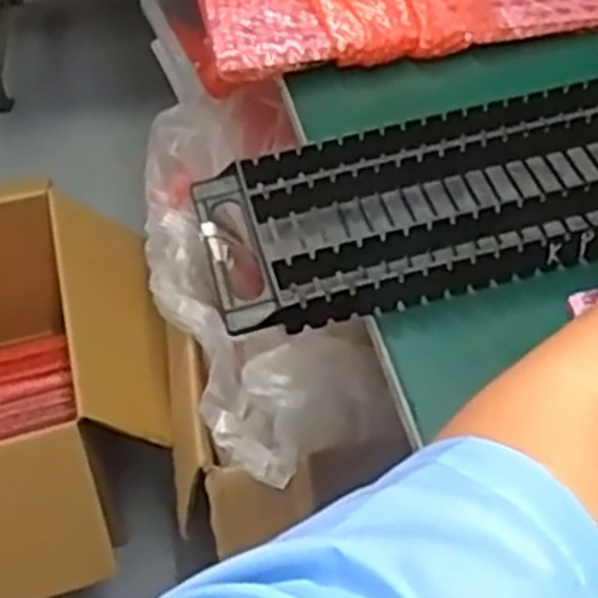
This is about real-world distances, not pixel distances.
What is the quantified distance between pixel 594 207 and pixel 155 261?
627 mm

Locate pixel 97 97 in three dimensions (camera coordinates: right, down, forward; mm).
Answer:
(-446, -446, 2034)

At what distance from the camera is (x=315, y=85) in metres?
0.750

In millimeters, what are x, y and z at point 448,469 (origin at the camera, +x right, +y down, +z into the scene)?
(46, 53, 298)

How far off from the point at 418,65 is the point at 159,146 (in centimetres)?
45.9

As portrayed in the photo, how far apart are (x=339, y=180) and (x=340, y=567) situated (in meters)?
0.417

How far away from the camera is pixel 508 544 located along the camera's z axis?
0.906 feet

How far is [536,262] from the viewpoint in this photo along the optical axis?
587mm

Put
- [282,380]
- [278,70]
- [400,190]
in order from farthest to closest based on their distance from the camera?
[282,380] → [278,70] → [400,190]

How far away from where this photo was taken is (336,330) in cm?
92.2

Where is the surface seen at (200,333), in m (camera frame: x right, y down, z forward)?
(-0.109, 0.038, 1.046)

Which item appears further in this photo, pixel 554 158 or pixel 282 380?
pixel 282 380

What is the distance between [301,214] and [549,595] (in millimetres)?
403

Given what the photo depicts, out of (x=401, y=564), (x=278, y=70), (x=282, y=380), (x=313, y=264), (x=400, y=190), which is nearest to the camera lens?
(x=401, y=564)

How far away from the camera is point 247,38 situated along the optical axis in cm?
72.7

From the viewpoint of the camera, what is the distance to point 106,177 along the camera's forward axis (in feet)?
6.744

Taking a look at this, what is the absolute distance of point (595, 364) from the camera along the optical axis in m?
0.349

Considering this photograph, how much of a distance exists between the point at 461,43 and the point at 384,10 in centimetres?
6.8

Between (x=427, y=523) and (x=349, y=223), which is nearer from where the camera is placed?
(x=427, y=523)

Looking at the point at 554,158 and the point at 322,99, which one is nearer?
the point at 554,158

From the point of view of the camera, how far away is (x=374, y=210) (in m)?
0.645

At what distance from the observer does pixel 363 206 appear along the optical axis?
2.129 feet

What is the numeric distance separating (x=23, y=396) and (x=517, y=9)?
2.963ft
